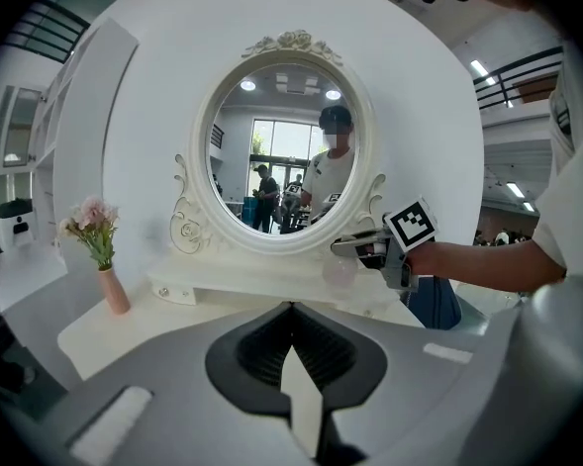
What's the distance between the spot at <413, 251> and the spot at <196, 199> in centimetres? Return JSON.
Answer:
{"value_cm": 51.8}
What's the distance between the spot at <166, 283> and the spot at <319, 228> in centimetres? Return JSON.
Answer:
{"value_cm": 43.9}
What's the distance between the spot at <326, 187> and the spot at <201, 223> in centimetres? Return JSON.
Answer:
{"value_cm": 37.4}
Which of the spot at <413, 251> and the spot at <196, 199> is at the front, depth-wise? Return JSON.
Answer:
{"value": "spot at <413, 251>"}
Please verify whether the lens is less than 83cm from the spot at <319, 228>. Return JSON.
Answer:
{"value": true}
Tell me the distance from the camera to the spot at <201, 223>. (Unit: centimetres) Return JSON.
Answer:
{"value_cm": 39.3}
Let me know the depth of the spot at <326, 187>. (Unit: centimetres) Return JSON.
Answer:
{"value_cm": 41.1}
